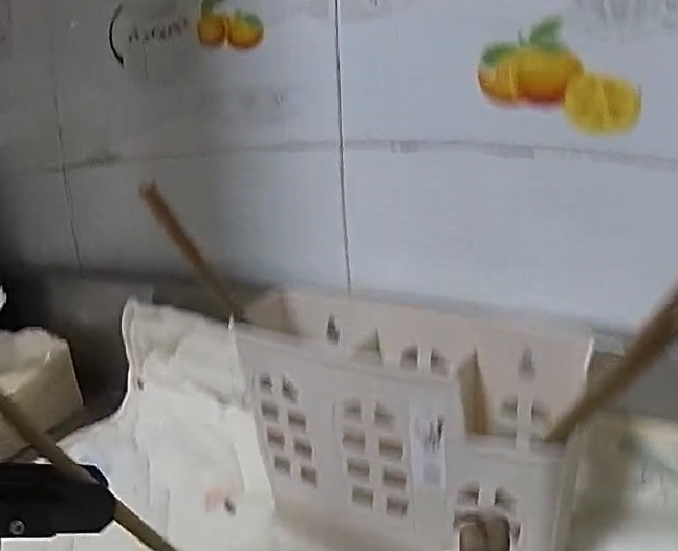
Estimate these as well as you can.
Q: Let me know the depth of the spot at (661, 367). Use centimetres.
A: 34.7 centimetres
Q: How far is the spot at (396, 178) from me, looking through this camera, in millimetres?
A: 433 millimetres
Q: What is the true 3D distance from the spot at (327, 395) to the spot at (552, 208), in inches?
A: 7.1 inches
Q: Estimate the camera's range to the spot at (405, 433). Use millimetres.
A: 307 millimetres
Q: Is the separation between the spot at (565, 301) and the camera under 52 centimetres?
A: Yes
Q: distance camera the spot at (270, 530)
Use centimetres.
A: 39.8 centimetres
